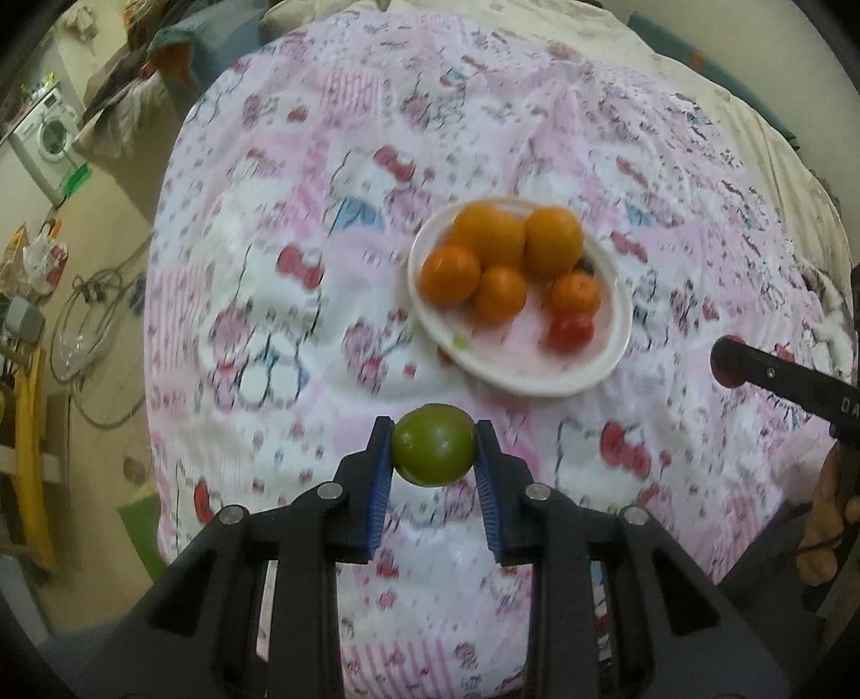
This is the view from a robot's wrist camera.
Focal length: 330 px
1. Turn the picture a quarter turn counterclockwise: would the round green fruit located at x=434, y=437 be above or below the small red tomato located at x=571, y=331?
Below.
2. Which is nearer the left edge of the frame, the small red tomato located at x=571, y=331 or the round green fruit located at x=434, y=437?
The round green fruit.
3. If the small red tomato located at x=571, y=331 were moved to exactly where the round green fruit located at x=434, y=437 is, would it look bigger in the photo?
Yes.
